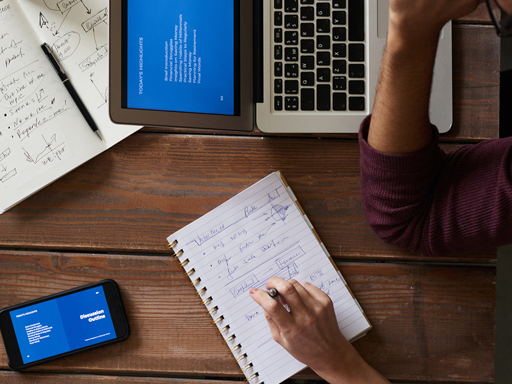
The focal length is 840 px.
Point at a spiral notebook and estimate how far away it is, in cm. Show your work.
Position in the image: (250, 263)
Edges: (235, 196), (291, 374)
Size in the image = √((291 - 235)² + (374 - 196)²) = 187 px
Actual size ≈ 21.9 cm
Depth = focal length · actual size / size in the image = 840 · 21.9 / 187 = 98.4 cm
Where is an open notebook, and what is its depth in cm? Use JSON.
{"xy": [25, 85], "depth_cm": 100.2}
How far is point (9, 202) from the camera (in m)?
0.989
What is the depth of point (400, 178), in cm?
92.9
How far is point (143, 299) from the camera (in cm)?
99.0
